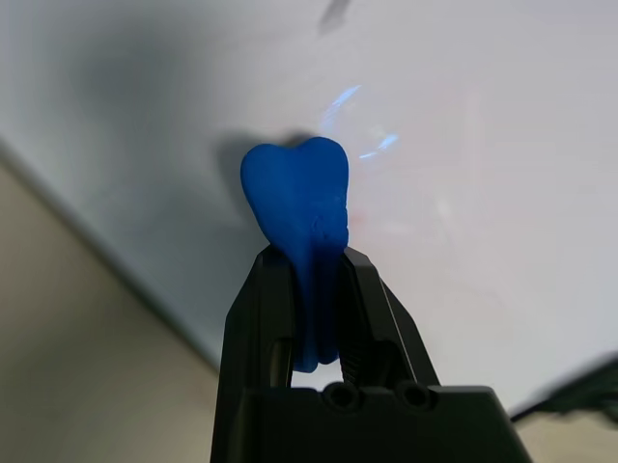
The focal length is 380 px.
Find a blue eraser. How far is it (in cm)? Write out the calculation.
Location: (294, 187)
Opposite edges: (291, 148), (320, 362)
Size in the image = √((320 - 291)² + (362 - 148)²) = 216 px
Real size ≈ 6.9 cm
Distance from the camera = focal length · real size / size in the image = 380 · 6.9 / 216 = 12.1 cm
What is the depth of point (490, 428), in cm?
6.2
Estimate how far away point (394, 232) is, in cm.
15.7
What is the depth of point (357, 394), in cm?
6.4
